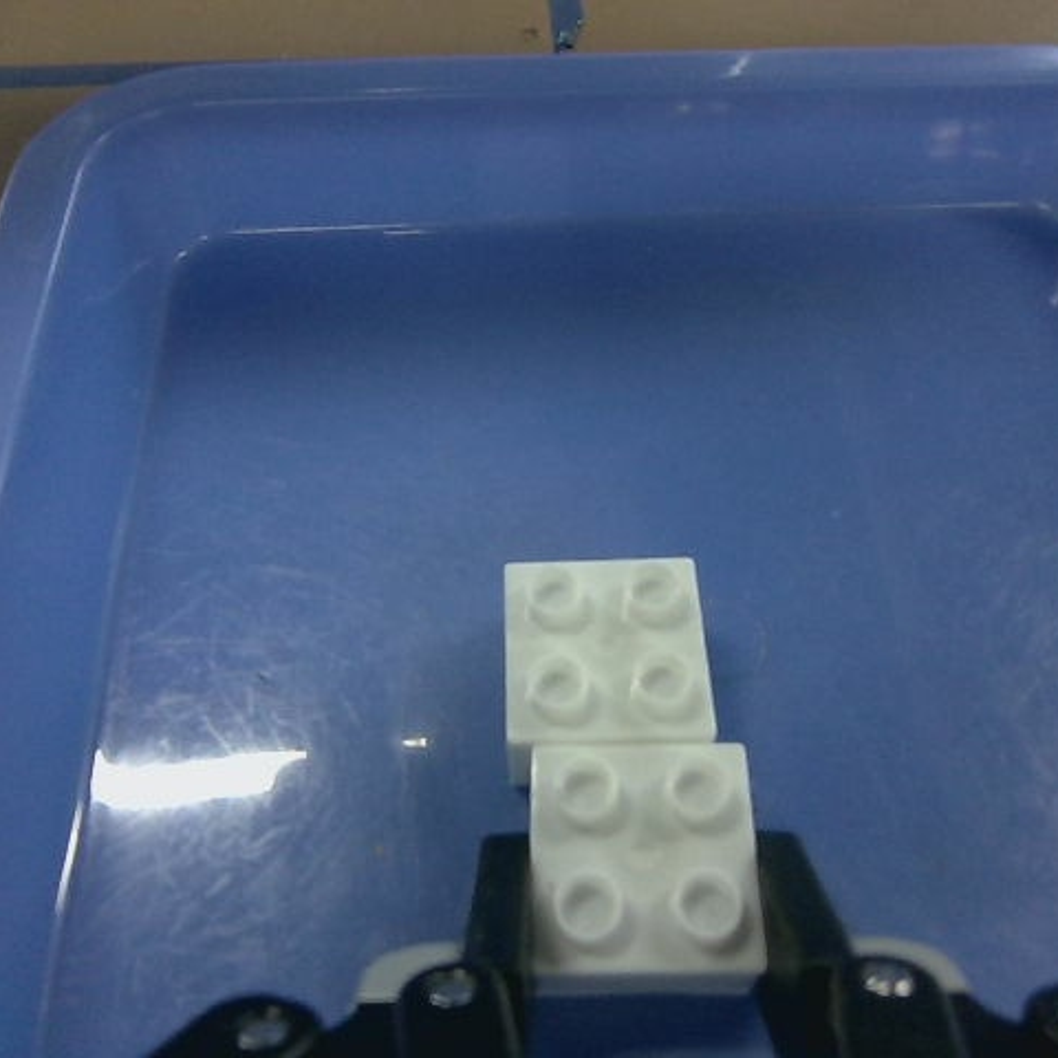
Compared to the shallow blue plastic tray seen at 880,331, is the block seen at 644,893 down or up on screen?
down
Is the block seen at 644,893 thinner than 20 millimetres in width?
no
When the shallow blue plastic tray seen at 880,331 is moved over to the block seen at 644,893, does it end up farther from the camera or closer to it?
closer
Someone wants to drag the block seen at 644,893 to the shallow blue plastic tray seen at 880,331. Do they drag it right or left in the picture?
right
